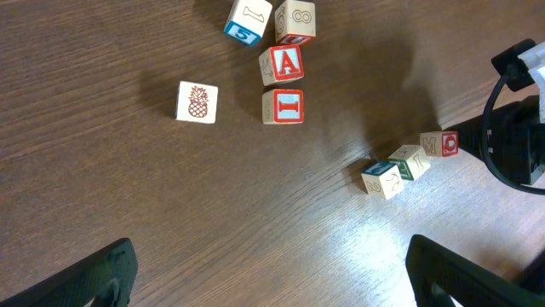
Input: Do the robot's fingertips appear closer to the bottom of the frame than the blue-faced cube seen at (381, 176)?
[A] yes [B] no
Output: [A]
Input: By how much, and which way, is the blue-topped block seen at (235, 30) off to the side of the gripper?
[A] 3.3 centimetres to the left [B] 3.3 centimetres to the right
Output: [A]
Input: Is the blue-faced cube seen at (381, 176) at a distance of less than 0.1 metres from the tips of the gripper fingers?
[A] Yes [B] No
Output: [B]
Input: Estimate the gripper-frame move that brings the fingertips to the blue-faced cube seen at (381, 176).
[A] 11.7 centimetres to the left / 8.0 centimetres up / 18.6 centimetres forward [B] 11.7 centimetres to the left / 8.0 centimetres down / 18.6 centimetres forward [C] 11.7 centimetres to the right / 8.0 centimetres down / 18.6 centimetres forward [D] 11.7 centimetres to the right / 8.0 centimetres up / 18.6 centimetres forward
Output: [C]
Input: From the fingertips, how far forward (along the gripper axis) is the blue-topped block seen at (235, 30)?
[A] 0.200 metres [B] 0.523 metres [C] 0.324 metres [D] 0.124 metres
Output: [A]
